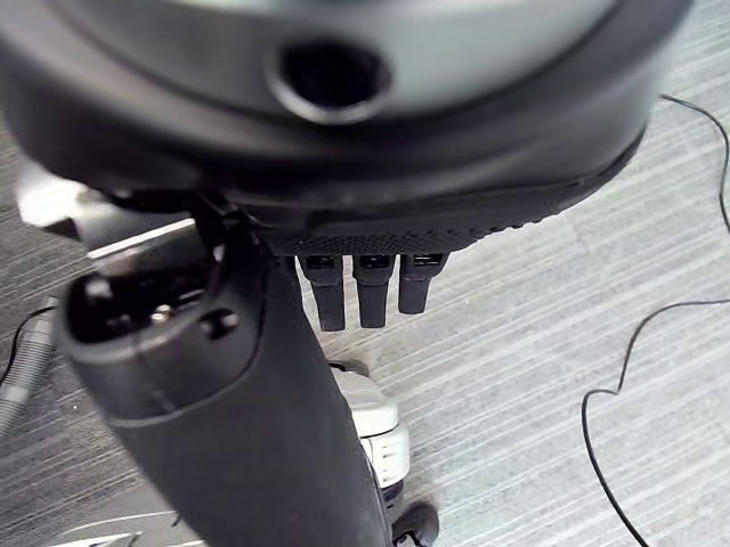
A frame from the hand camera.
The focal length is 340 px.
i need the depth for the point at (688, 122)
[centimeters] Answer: approx. 67.4 centimeters
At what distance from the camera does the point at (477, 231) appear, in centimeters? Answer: approx. 8.3 centimeters
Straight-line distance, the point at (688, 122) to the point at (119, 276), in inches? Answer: approx. 38.8 inches
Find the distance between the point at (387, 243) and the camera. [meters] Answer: approx. 0.086 meters
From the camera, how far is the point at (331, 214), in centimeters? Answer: approx. 6.8 centimeters
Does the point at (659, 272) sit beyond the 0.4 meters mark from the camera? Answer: yep
